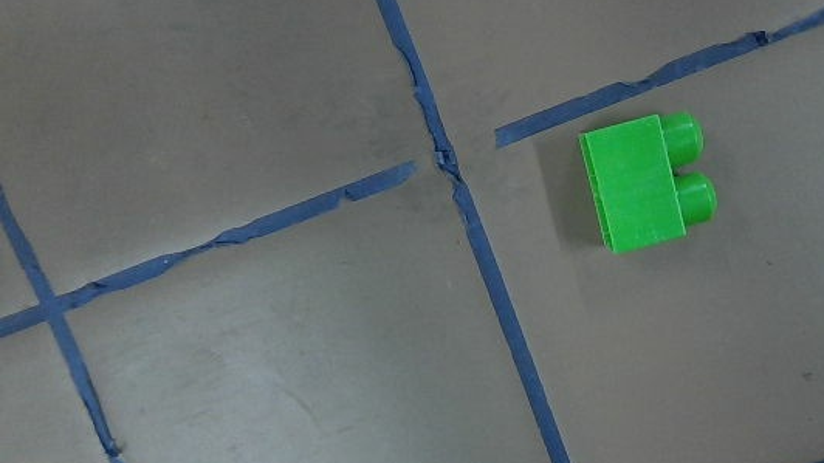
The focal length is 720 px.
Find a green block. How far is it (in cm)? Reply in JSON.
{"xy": [648, 203], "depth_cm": 35.7}
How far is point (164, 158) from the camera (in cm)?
39.0
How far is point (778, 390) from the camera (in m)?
0.401
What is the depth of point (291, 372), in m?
0.404
